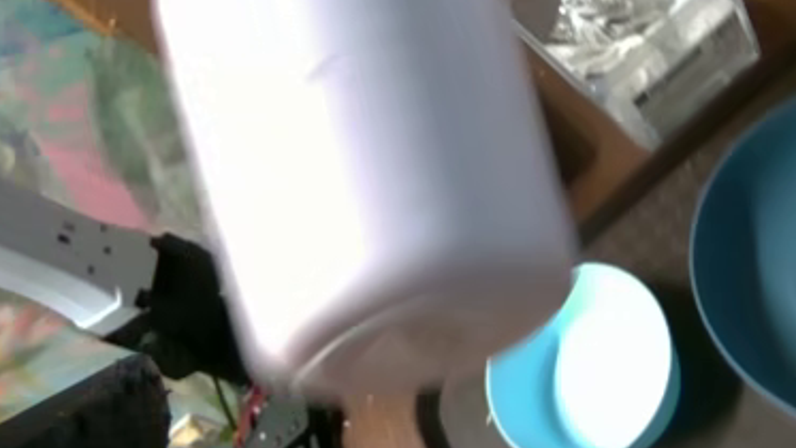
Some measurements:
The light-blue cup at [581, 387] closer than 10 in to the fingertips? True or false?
False
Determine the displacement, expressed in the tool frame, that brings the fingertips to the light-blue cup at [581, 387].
Right: 2.3 in / down: 9.5 in / forward: 10.6 in
